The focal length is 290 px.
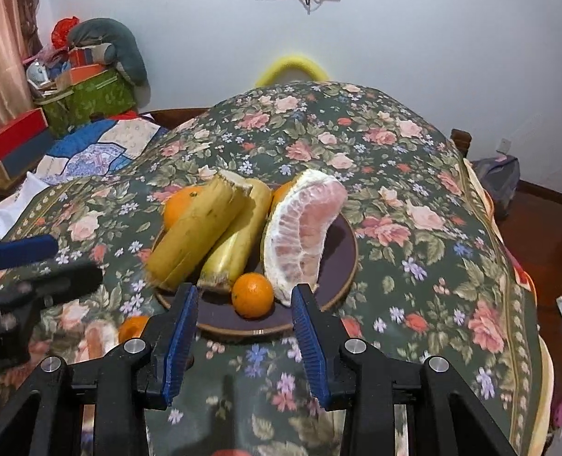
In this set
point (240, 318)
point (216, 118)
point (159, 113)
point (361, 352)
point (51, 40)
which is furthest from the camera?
point (51, 40)

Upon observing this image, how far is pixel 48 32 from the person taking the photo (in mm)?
1150

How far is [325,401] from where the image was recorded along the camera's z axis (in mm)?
69

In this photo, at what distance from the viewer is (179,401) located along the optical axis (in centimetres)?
16.3

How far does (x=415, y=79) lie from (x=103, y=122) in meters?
1.442

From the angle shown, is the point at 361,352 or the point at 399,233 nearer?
the point at 361,352

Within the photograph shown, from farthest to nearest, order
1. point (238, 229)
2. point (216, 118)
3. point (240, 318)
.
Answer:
point (216, 118) → point (238, 229) → point (240, 318)

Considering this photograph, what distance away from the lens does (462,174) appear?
43.4 centimetres

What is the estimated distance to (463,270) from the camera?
0.260 meters

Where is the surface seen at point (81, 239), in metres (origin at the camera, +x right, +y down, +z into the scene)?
(-0.225, 0.015, 0.269)

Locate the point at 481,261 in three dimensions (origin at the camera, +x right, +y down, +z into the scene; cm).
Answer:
(22.7, 3.7, 26.3)

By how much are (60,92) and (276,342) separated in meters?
1.667

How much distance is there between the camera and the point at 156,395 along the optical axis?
60 millimetres

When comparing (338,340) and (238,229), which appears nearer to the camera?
(338,340)

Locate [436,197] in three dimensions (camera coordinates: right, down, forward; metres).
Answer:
(0.224, -0.041, 0.364)

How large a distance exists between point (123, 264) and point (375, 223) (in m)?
0.274

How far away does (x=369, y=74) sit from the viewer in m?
1.228

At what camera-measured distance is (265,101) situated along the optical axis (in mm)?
580

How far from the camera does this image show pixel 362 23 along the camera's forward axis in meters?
1.057

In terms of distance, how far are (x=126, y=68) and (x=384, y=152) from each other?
60.16 inches

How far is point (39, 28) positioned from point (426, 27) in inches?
94.46

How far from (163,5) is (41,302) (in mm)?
1676

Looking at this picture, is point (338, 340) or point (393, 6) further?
point (393, 6)
